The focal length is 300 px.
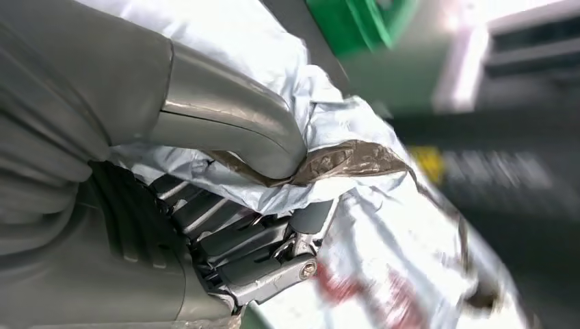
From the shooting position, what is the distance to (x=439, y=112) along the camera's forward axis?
0.828 feet

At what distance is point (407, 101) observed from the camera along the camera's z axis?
2.361ft

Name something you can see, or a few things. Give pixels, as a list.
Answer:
- crumpled parcel (321, 178)

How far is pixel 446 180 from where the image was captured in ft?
0.682

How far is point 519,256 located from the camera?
0.513 ft

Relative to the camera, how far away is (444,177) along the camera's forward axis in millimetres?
211
